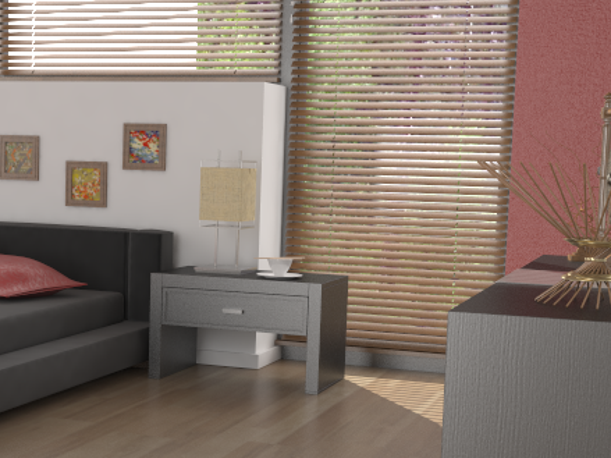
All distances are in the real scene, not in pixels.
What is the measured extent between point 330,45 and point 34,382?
6.87 ft

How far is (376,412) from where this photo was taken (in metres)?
4.38

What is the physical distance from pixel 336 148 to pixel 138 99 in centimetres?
88

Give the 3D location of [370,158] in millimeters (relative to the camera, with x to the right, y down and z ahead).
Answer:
(273, -299, 5305)

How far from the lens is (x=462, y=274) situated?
5.23m

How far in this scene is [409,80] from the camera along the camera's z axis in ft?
17.3

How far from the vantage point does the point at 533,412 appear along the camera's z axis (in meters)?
2.30

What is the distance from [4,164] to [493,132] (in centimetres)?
215

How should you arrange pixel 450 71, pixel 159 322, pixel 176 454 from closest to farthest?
pixel 176 454 < pixel 159 322 < pixel 450 71

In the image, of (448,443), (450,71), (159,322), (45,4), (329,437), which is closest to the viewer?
(448,443)

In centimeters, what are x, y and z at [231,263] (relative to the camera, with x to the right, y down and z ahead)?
(-31, 15, 522)

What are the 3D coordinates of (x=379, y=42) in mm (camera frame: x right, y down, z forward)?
(308, -791, 5347)

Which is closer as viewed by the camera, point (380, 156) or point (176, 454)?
point (176, 454)

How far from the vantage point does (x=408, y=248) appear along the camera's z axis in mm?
5283

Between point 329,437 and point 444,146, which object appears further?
point 444,146

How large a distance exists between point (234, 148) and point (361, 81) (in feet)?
2.02

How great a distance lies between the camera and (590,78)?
4.88m

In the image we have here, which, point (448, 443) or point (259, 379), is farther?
point (259, 379)

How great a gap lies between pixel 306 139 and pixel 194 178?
52 centimetres

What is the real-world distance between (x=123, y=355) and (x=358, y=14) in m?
1.76

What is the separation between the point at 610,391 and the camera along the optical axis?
2257 mm

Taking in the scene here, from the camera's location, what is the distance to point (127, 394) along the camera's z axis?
4509 millimetres

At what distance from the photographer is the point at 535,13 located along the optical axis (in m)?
4.93
